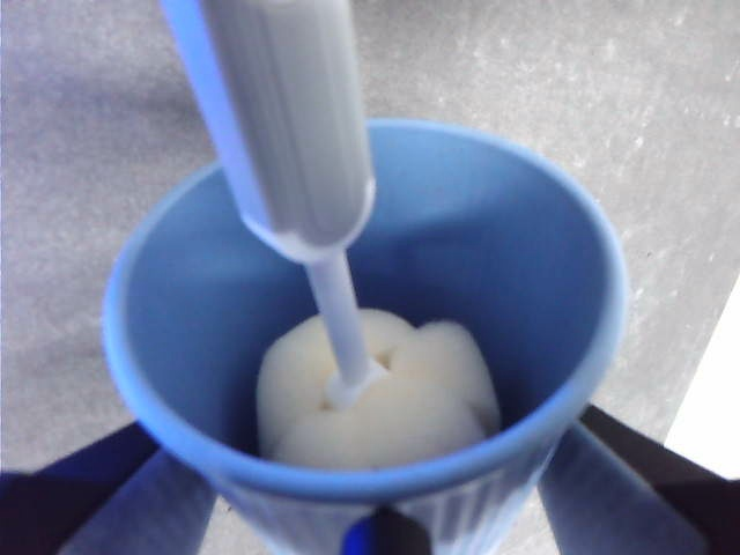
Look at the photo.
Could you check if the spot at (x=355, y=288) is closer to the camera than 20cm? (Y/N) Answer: Y
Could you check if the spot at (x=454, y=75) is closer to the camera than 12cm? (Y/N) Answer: N
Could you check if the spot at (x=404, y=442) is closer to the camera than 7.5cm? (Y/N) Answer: N
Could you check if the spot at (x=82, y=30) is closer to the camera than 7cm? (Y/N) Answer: N
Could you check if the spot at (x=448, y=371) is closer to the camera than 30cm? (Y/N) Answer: Y
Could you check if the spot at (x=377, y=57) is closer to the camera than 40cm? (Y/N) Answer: Y
